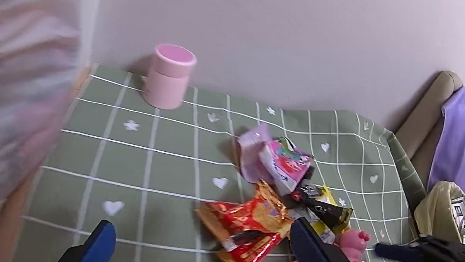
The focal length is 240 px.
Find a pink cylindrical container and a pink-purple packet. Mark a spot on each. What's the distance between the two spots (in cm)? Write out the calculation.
Pink cylindrical container: at (171, 76), depth ≈ 26.4 cm
Pink-purple packet: at (277, 161), depth ≈ 27.2 cm
Gap in the image plane ≈ 16.0 cm
Depth gap = 27.2 - 26.4 = 0.8 cm
Distance = sqrt(gap in the image plane^2 + depth gap^2) = sqrt(16.0^2 + 0.8^2) = 16.0 cm
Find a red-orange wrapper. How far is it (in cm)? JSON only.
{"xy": [243, 227], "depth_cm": 19.7}
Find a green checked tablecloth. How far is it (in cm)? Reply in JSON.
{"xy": [165, 184], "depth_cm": 23.4}
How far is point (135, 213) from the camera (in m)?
0.203
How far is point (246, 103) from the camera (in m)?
0.358
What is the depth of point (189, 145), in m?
0.276
